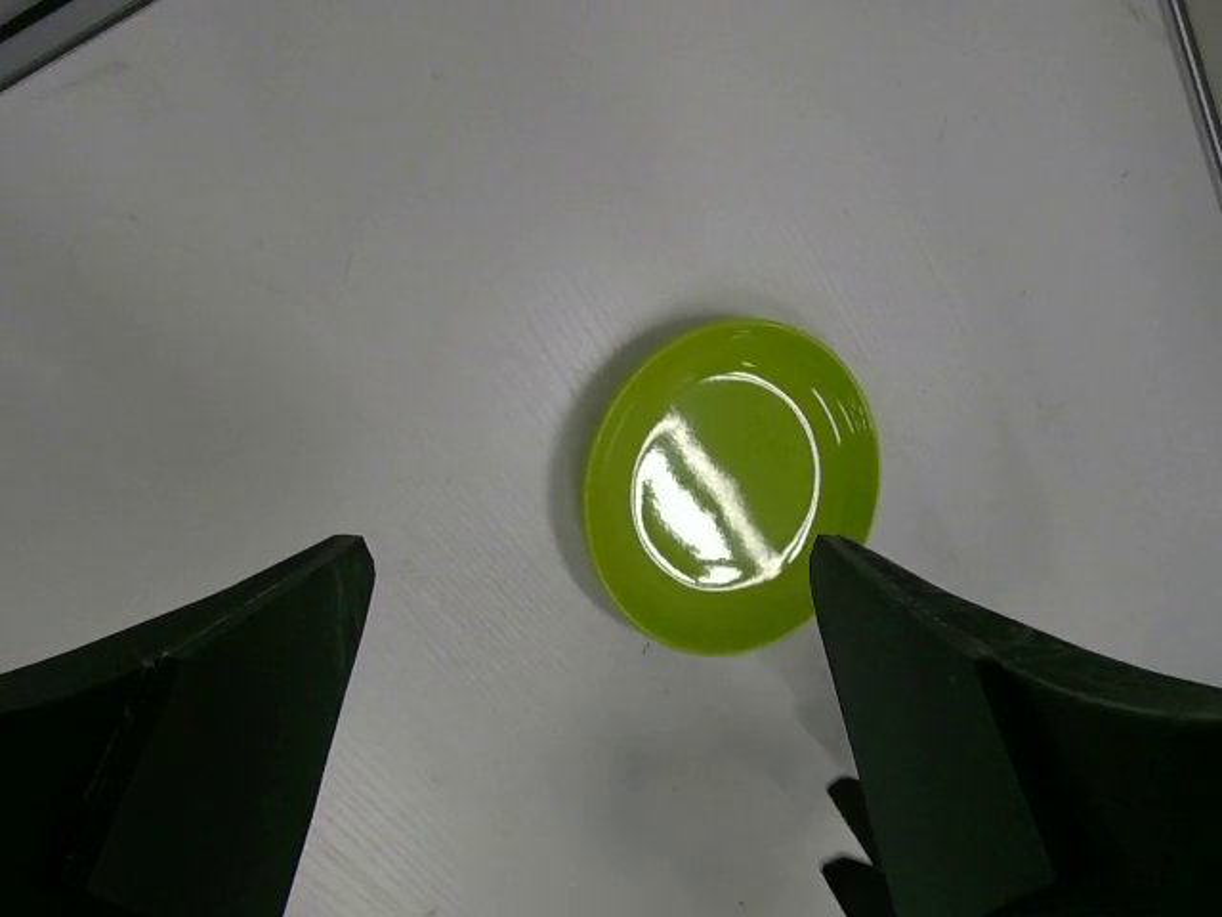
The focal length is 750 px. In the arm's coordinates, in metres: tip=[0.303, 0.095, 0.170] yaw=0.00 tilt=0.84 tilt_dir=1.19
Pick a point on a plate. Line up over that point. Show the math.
Plate: at (736, 484)
Going straight down, the gripper lands at: (451, 464)
Offset right in the image ≈ 0.127 m
Offset up in the image ≈ -0.016 m
Image right, in the arm's axes = (cos(yaw), sin(yaw)) = (cos(0.00), sin(0.00)) = (1.000, 0.000)
Image up, in the arm's axes = (-sin(yaw), cos(yaw)) = (0.000, 1.000)
Move = offset right × image right + offset up × image up = 0.127 × (1.000, 0.000) + (-0.016) × (0.000, 1.000) = (0.127, -0.016) m
Goal = tip + move = (0.303, 0.095) + (0.127, -0.016) = (0.430, 0.079) m
Length of the move = √(0.127² + (-0.016)²) = 0.128 m
Lined up already (within 0.02 m)? 0.128 ≥ 0.02, so no
